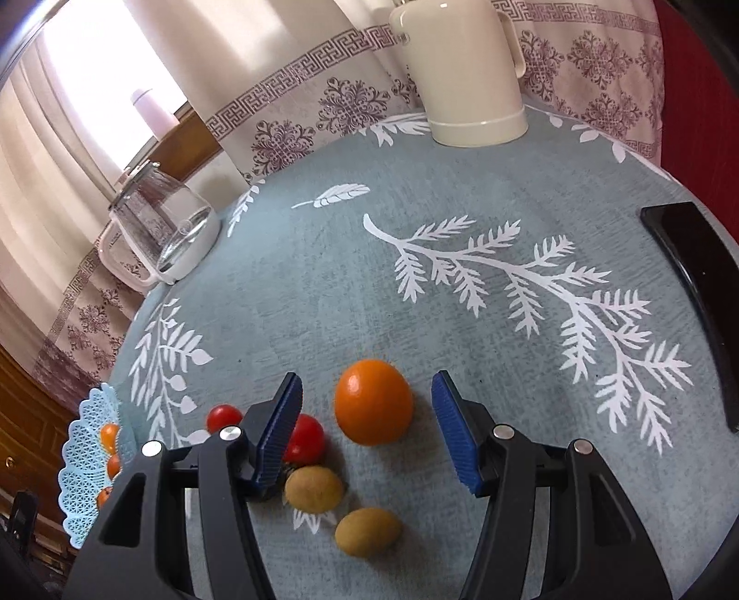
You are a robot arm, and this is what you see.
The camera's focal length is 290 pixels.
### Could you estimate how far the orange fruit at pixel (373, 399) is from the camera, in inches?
approx. 4.6 inches

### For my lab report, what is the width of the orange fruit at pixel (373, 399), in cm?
approx. 3.5 centimetres

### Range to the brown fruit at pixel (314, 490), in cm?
approx. 10.9 centimetres

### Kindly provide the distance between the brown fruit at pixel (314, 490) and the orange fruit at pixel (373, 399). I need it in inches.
approx. 2.1 inches

